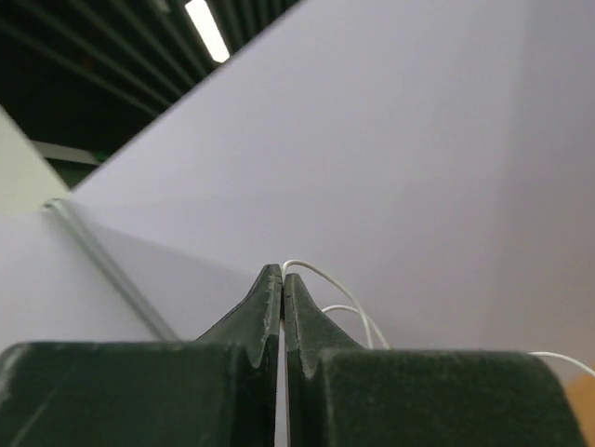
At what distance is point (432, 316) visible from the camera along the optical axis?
0.82 metres

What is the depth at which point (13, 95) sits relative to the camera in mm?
2559

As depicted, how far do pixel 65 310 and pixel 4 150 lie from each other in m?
0.84

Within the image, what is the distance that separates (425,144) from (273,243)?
1.163 feet

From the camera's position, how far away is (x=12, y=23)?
6.905ft

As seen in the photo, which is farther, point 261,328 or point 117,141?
point 117,141

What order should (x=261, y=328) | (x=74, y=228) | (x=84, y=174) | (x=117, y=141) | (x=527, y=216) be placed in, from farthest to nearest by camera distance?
(x=117, y=141)
(x=84, y=174)
(x=527, y=216)
(x=74, y=228)
(x=261, y=328)

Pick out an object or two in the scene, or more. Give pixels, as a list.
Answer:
- white cable (334, 282)

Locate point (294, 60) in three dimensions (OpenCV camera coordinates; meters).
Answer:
(-0.007, -0.314, 0.778)

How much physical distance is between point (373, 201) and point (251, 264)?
0.27 m

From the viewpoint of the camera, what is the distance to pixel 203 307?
80.8 centimetres

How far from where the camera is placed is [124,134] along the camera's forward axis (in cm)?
361.5

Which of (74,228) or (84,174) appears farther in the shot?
(84,174)

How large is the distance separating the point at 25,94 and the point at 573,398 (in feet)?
10.60

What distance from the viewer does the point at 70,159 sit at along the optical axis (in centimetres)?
314.2

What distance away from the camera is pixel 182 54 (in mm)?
3102

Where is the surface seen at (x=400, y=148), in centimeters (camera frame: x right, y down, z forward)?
(20.0, -14.6, 79.2)

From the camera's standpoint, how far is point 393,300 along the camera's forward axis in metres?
0.81
